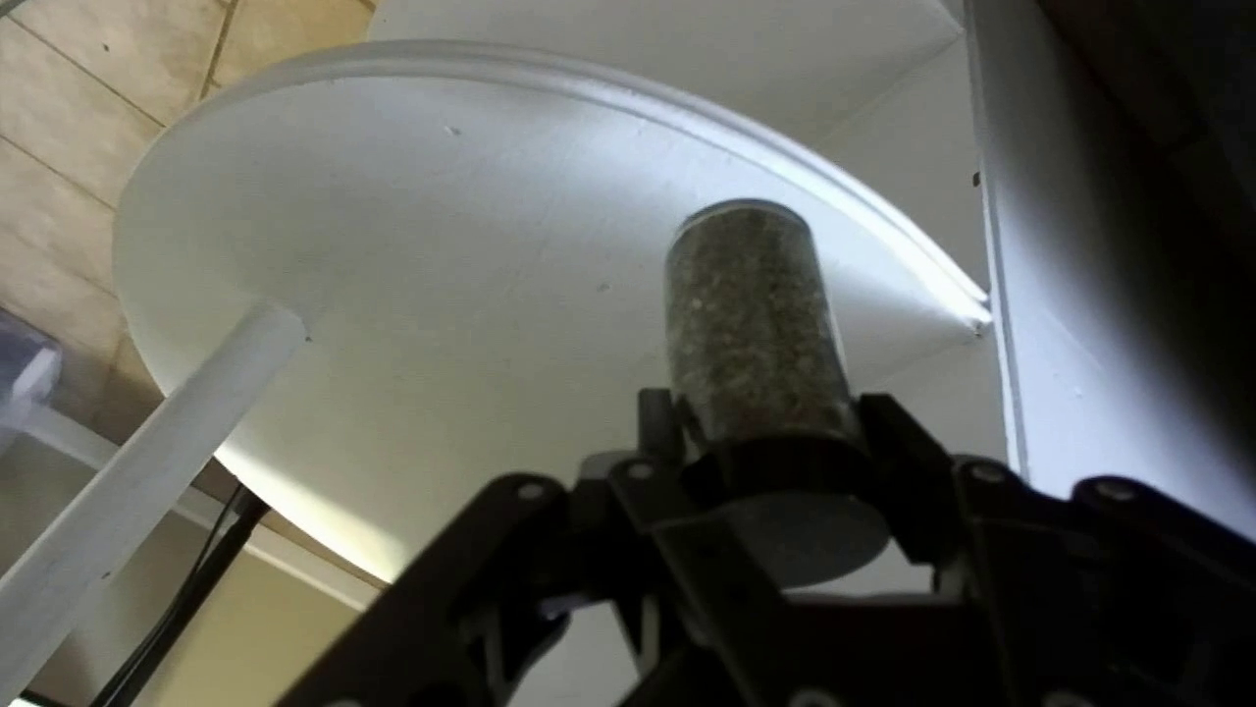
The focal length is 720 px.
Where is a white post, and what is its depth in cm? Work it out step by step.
Position in the image: (54, 582)
Edge pixels: (100, 470), (159, 519)
Span in the image = sqrt((159 - 100)**2 + (519 - 470)**2) = 77 px
Actual span ~ 3.1 cm
Distance = focal length * actual span / span in the image = 720 * 3.1 / 77 = 29.0 cm
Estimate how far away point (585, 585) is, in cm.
11.9
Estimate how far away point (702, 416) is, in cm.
15.4
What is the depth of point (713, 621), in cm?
8.2
